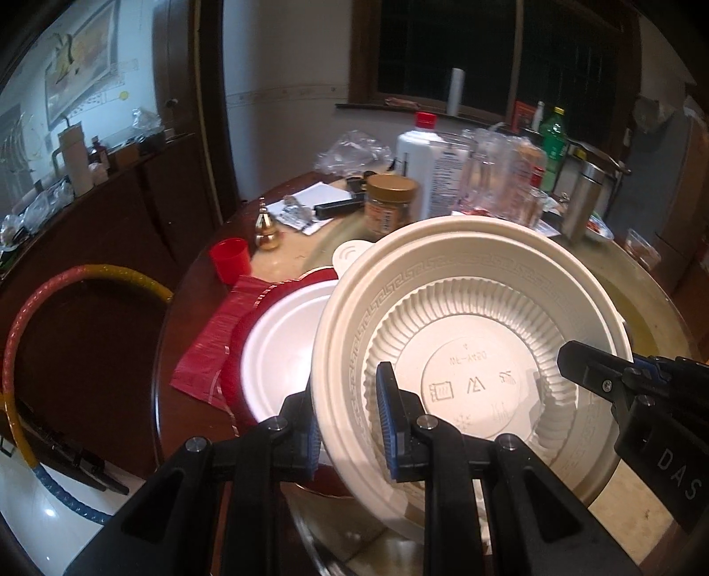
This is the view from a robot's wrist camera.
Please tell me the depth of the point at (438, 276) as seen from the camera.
The camera depth at the point at (438, 276) is 140 millimetres.
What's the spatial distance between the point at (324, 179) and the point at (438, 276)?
The point at (324, 179) and the point at (438, 276) are 567 millimetres apart.
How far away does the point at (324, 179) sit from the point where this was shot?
The camera depth at the point at (324, 179) is 621 millimetres.
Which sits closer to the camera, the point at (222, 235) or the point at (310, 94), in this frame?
In the comparison between the point at (222, 235) and the point at (310, 94), the closer to the camera is the point at (222, 235).
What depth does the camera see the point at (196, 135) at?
The distance from the camera to the point at (196, 135) is 1005 millimetres.
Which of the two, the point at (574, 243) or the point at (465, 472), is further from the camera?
Seen from the camera, of the point at (574, 243) and the point at (465, 472) the further one is the point at (574, 243).
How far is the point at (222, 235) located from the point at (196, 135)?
Measured in 3D, the distance from the point at (222, 235) to the point at (196, 135) is 1027 millimetres.
